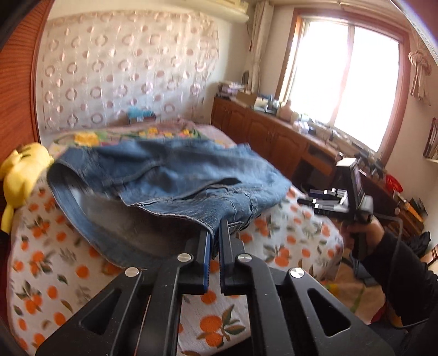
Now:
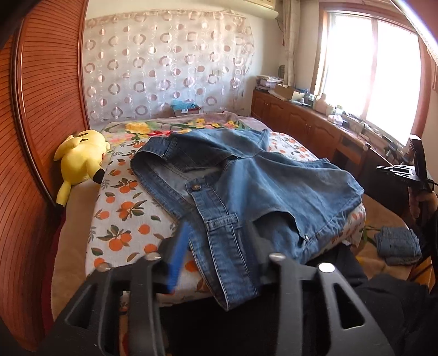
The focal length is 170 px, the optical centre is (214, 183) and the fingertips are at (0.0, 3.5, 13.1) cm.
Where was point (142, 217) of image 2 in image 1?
[50, 273]
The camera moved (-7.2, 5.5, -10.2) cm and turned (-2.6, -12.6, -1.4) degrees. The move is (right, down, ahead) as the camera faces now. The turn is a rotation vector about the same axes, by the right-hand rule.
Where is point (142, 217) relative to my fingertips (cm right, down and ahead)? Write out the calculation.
Match in image 1: (50, 273)
Lens distortion: too large to triangulate
Depth ≈ 26.8 cm
Right of the camera ≈ -12.5 cm
Down from the camera ≈ 5.8 cm
From the fingertips = (right, down, depth) - fingertips = (-12.5, 5.8, 26.8) - (0.0, 3.5, 13.1) = (-12.5, 2.3, 13.7) cm
Would closing now pinch that exact spot? no
